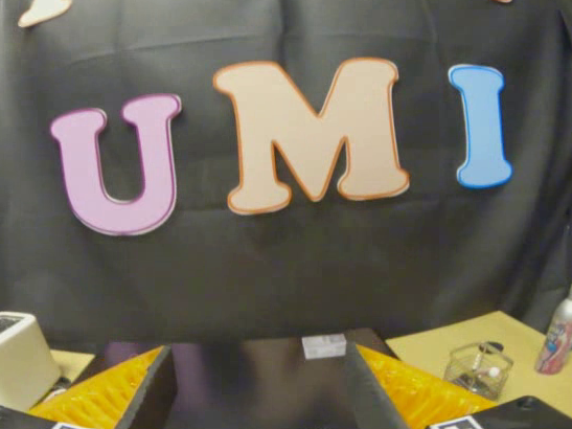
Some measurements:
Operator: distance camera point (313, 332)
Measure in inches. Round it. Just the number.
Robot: 27
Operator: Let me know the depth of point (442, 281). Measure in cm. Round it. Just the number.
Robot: 70
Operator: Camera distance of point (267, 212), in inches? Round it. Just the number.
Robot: 25
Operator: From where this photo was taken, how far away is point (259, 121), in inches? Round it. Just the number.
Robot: 24
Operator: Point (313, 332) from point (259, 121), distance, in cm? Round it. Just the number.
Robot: 50
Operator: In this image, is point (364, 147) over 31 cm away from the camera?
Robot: yes
